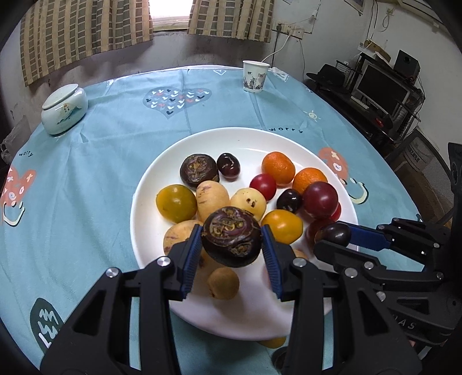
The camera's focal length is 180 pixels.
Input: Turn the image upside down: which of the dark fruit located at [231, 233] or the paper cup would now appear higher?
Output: The dark fruit.
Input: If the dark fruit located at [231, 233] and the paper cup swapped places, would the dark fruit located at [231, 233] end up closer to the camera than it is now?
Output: No.
